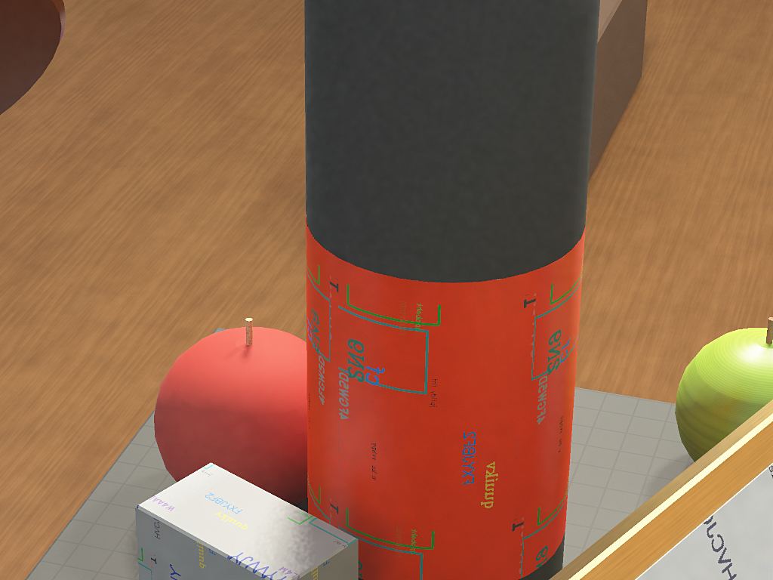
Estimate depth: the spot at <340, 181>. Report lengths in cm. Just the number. 60.6
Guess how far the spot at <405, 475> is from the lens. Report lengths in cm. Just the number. 64.1
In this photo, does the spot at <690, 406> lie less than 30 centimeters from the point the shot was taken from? no
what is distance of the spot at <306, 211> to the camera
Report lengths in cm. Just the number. 63.9
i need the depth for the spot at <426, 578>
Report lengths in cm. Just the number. 65.9
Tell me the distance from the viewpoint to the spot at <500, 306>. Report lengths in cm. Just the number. 61.4
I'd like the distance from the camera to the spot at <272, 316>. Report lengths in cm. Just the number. 242.0
